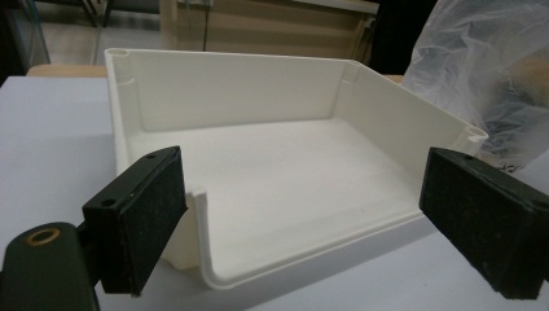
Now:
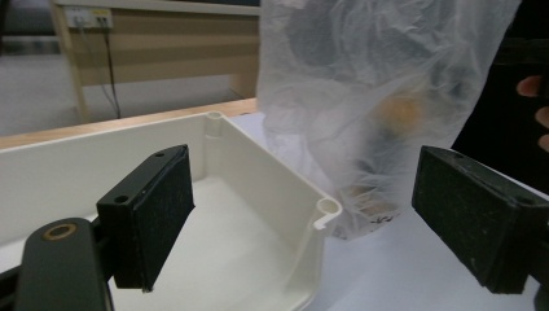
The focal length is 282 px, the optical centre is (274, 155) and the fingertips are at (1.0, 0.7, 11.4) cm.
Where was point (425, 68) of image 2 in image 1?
out of view
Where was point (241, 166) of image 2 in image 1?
[373, 107]
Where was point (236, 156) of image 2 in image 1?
[369, 98]
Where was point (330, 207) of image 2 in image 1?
[478, 132]
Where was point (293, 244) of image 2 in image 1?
[418, 174]
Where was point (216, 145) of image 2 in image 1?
[350, 90]
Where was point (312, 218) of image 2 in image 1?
[462, 136]
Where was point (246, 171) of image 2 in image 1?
[378, 112]
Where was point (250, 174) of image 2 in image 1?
[383, 114]
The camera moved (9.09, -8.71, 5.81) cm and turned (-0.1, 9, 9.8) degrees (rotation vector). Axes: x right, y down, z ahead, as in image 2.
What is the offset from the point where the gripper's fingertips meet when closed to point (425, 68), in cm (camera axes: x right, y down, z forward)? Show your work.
Same point in image 1: out of view, so can't triangulate
Estimated depth ≈ 14.1 cm
Right of the camera = (x - centre x) · depth / focal length = (425 - 274) · 14.1 / 282 = 7.5 cm
Down from the camera = (y - centre y) · depth / focal length = (68 - 155) · 14.1 / 282 = -4.4 cm
From the fingertips = (right, down, depth) - fingertips = (7.5, -4.4, 14.1) - (1.0, 0.7, 11.4) = (6.5, -5.1, 2.7) cm
Would the fingertips close on that exact spot? no
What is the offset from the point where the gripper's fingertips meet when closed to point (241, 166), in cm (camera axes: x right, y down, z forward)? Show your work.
Same point in image 1: (373, 107)
Lens distortion: small
With the camera's turn undone = (373, 107) rotated by (0.1, -9, -9.8) degrees = (317, 97)
Disparity in x = 317 - 241 = 76 px
Pixels from centre = 317 - 274 = 43 px
Depth = (focal length · move right - pixels from centre · move ahead) / disparity = (282 · 9.09 - 43 · 5.81) / 76 = (2563.38 - 249.83) / 76 = 2313.55 / 76 = 30.4 cm
Right of the camera = (x - centre x) · depth / focal length = (241 - 274) · 30.4 / 282 = -3.6 cm
Down from the camera = (y - centre y) · depth / focal length = (166 - 155) · 30.4 / 282 = 1.2 cm
From the fingertips = (right, down, depth) - fingertips = (-3.6, 1.2, 30.4) - (1.0, 0.7, 11.4) = (-4.6, 0.5, 19.0) cm
Would the fingertips close on that exact spot? no
